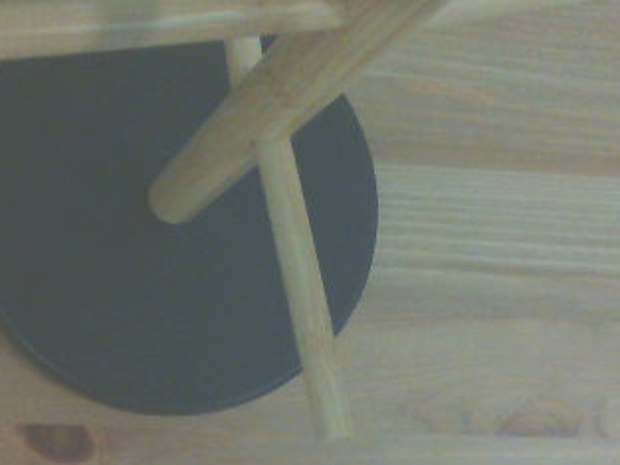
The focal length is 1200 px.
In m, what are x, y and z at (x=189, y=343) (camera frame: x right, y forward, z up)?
(-0.043, 0.424, -0.040)

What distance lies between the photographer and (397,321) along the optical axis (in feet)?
1.523

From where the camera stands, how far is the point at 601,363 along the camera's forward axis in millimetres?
485

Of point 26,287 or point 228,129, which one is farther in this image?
point 26,287

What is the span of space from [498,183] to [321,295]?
203 millimetres

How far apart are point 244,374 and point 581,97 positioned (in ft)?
0.609

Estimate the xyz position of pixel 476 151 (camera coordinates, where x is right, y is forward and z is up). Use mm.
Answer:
(66, 485, 32)

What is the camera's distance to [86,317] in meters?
0.415

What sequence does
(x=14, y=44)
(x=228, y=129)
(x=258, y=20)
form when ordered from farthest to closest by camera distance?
(x=228, y=129), (x=258, y=20), (x=14, y=44)

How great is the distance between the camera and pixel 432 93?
1.587 ft

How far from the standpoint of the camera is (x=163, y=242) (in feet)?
1.401

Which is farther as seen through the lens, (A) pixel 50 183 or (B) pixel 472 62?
(B) pixel 472 62

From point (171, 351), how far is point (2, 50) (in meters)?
0.231

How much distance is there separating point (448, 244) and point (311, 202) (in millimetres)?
63

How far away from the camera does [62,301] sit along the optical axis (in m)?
0.413

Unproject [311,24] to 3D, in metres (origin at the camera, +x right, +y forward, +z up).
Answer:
(0.000, 0.231, 0.040)

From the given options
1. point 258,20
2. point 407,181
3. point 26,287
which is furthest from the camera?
point 407,181

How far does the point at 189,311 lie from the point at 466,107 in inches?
5.68

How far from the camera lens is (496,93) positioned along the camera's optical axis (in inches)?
19.36

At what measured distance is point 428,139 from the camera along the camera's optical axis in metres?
0.480

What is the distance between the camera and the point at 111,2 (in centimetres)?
21.1

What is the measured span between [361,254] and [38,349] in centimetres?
12.4

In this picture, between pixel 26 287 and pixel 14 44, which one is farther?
pixel 26 287
